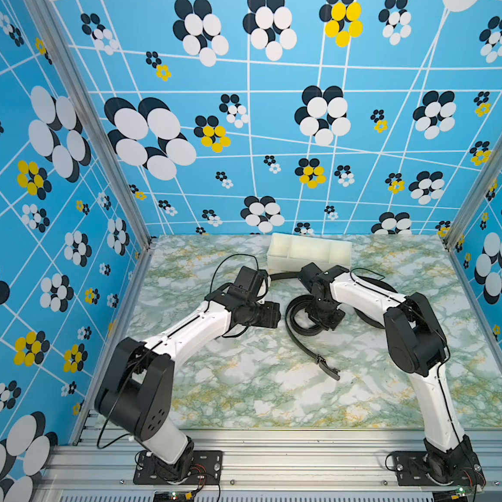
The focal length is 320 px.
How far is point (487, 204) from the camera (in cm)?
105.4
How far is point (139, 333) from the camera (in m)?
0.984
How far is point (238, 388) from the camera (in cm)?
87.9
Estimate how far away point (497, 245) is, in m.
1.008
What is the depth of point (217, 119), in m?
0.914
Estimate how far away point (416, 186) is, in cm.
108.7
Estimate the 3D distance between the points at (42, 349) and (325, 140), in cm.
92.2
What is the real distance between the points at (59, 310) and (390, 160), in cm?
103.2
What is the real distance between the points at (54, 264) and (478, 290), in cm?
128.6
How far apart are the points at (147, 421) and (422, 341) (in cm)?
47.6
